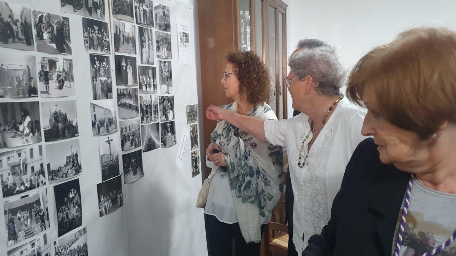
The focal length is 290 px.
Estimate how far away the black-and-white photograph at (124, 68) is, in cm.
124.7
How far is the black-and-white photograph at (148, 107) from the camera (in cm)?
140.5
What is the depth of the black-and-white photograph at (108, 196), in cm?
120.4
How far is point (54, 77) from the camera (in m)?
0.95
